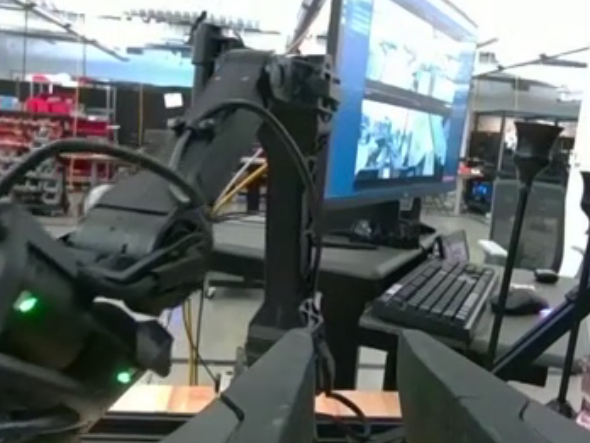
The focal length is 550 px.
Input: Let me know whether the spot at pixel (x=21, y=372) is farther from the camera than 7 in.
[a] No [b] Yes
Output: [b] Yes
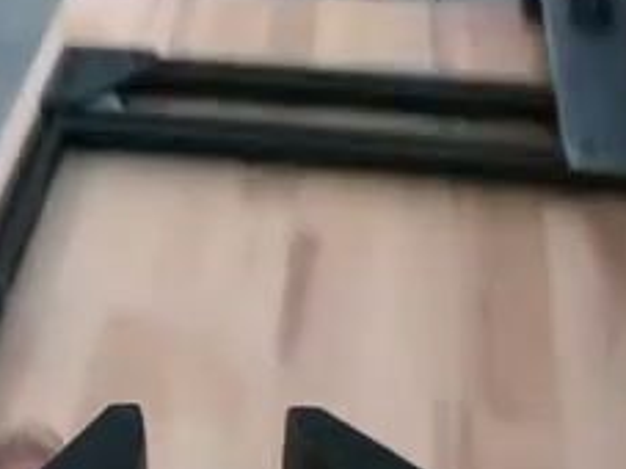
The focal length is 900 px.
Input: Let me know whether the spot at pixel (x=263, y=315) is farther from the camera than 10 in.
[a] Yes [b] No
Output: [a] Yes
